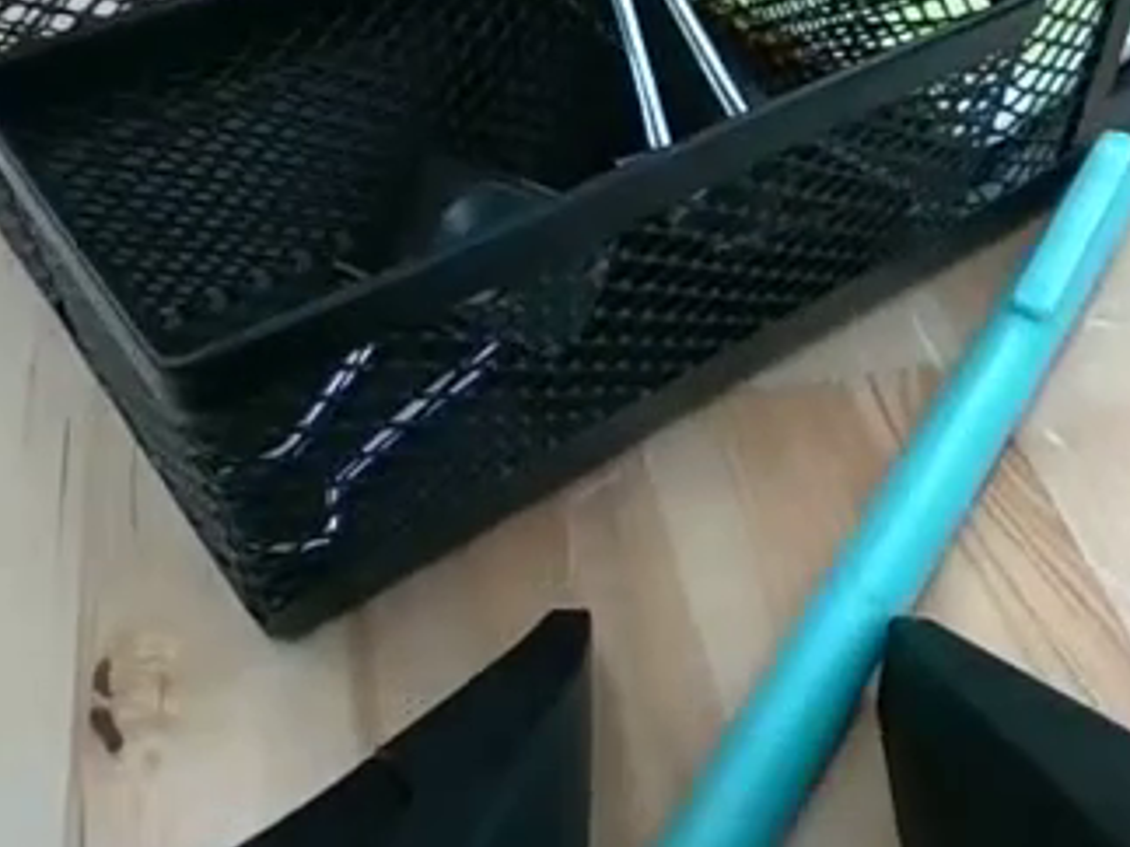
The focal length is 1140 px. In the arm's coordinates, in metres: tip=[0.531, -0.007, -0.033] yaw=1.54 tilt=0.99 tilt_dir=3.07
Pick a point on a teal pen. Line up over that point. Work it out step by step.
Teal pen: pixel (865, 628)
Going straight down, the gripper lands at: (748, 678)
Offset right in the picture ≈ 0.012 m
Offset up in the picture ≈ 0.003 m
Picture right, in the arm's axes = (cos(yaw), sin(yaw)) = (cos(1.54), sin(1.54)) = (0.031, 1.000)
Picture up, in the arm's axes = (-sin(yaw), cos(yaw)) = (-1.000, 0.031)
Move = offset right × picture right + offset up × picture up = 0.012 × (0.031, 1.000) + 0.003 × (-1.000, 0.031) = (-0.003, 0.012) m
New position = tip + move = (0.531, -0.007) + (-0.003, 0.012) = (0.528, 0.005) m
Length of the move = √((-0.003)² + 0.012²) = 0.012 m
Lined up before the move (within 0.02 m)? 0.012 < 0.02, so yes
